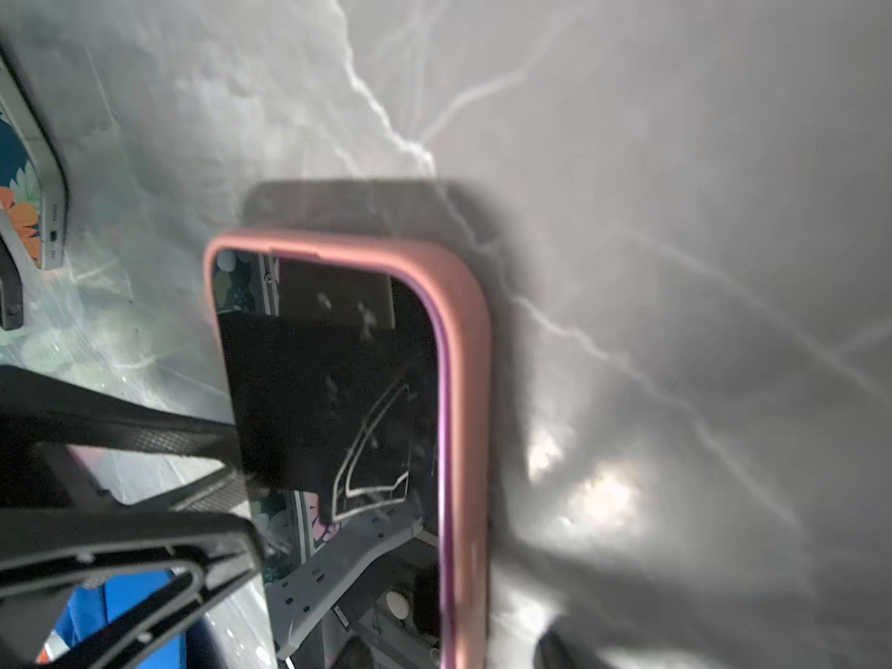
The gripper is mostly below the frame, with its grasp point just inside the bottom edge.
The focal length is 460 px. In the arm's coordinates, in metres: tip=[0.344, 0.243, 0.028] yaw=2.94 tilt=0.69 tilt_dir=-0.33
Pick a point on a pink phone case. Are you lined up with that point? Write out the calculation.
Pink phone case: pixel (465, 427)
Going straight down, the gripper lands at: (446, 654)
Error right in the image ≈ 0.001 m
Error up in the image ≈ 0.048 m
Image right, in the arm's axes = (cos(yaw), sin(yaw)) = (cos(2.94), sin(2.94)) = (-0.980, 0.200)
Image up, in the arm's axes = (-sin(yaw), cos(yaw)) = (-0.200, -0.980)
Move = error right · image right + error up · image up = 0.001 · (-0.980, 0.200) + 0.048 · (-0.200, -0.980) = (-0.011, -0.047) m
Goal = tip + move = (0.344, 0.243) + (-0.011, -0.047) = (0.333, 0.196) m
Length of the move = √((-0.011)² + (-0.047)²) = 0.048 m
Lined up (within 0.02 m)? 0.048 ≥ 0.02, so no
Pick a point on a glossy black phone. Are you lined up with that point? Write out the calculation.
Glossy black phone: pixel (330, 370)
Going straight down, the gripper lands at: (446, 654)
Error right in the image ≈ -0.030 m
Error up in the image ≈ 0.052 m
Image right, in the arm's axes = (cos(yaw), sin(yaw)) = (cos(2.94), sin(2.94)) = (-0.980, 0.200)
Image up, in the arm's axes = (-sin(yaw), cos(yaw)) = (-0.200, -0.980)
Move = error right · image right + error up · image up = -0.030 · (-0.980, 0.200) + 0.052 · (-0.200, -0.980) = (0.019, -0.057) m
Goal = tip + move = (0.344, 0.243) + (0.019, -0.057) = (0.363, 0.186) m
Length of the move = √(0.019² + (-0.057)²) = 0.060 m
Lined up (within 0.02 m)? 0.060 ≥ 0.02, so no
